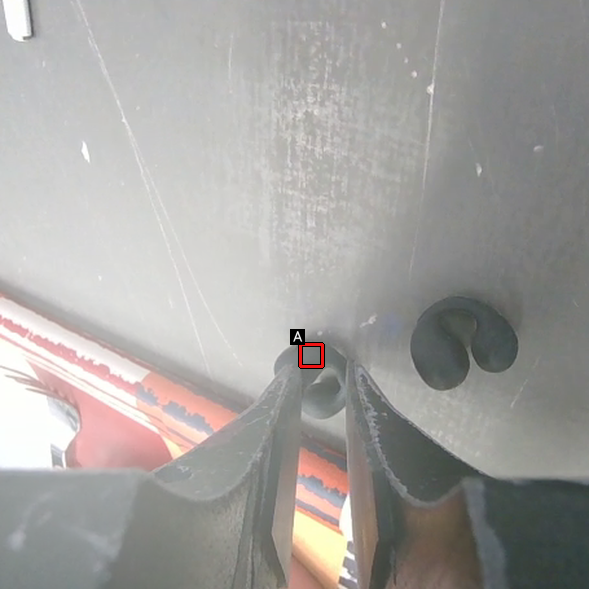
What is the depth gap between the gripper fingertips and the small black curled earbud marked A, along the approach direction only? About 0.8 cm.
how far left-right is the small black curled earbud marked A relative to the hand Left 0.4 cm.
